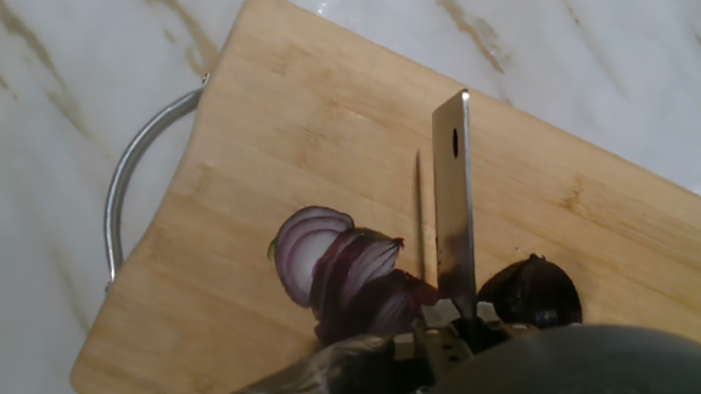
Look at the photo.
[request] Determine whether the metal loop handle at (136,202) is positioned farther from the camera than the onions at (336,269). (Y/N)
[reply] Y
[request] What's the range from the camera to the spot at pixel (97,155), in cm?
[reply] Its depth is about 31.0 centimetres.
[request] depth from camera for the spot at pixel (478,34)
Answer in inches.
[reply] That's 12.5 inches.
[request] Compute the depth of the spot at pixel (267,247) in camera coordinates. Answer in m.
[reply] I'd say 0.296 metres.
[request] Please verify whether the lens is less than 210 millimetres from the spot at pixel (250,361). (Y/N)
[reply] N
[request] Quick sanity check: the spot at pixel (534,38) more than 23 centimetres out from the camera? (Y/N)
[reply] Y
